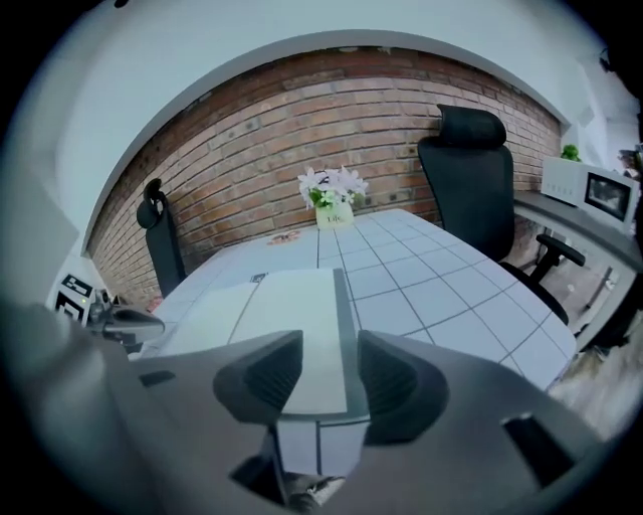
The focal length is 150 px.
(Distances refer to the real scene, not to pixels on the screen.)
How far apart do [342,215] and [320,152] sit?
0.282 metres

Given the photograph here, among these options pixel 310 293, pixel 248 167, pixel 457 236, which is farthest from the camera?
pixel 248 167

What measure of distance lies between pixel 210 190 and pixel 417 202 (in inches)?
36.66

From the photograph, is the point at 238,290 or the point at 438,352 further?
the point at 238,290

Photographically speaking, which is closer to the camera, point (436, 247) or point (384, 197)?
point (436, 247)

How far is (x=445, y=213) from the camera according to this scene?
0.468 meters

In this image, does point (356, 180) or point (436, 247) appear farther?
point (356, 180)

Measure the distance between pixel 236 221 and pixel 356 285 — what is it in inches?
25.20

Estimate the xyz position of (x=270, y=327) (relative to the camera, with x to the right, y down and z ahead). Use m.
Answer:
(-0.075, 0.096, 0.186)

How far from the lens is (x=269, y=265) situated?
0.364m

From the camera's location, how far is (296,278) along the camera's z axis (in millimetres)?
282

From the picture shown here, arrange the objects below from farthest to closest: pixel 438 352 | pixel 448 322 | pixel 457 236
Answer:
pixel 457 236
pixel 448 322
pixel 438 352

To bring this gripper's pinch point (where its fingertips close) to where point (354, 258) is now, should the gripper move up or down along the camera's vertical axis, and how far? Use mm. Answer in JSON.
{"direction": "up", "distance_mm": 49}

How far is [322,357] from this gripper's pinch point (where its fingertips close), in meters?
0.062

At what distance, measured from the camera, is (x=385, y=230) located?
385 mm

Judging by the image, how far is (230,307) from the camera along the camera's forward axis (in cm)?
23.4

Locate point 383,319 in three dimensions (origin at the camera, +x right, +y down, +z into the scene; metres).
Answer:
(0.066, 0.074, 0.163)

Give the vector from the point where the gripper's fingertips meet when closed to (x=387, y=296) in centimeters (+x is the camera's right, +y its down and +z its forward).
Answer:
(8.9, 0.1, 8.7)

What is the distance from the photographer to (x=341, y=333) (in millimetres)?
161

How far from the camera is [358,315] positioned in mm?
178

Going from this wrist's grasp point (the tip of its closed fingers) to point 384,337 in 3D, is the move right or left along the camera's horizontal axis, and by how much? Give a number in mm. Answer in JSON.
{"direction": "right", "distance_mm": 41}

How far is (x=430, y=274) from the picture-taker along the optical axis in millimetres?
206

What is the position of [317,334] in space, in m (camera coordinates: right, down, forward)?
(-0.010, 0.092, 0.166)

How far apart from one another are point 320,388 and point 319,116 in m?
0.725

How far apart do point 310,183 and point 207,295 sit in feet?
1.240

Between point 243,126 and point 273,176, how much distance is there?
0.250 m

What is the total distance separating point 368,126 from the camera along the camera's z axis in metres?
0.463
